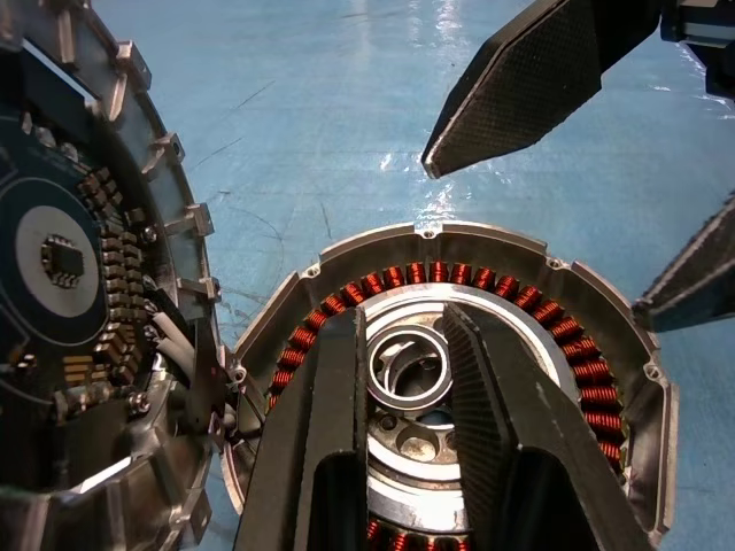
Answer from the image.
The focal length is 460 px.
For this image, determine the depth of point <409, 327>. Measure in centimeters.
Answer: About 11 cm.
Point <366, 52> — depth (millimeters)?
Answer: About 343 mm.
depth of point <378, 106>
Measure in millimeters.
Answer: About 281 mm.
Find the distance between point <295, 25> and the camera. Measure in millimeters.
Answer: About 398 mm.
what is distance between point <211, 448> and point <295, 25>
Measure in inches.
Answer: About 16 in.
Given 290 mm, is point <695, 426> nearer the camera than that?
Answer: Yep.
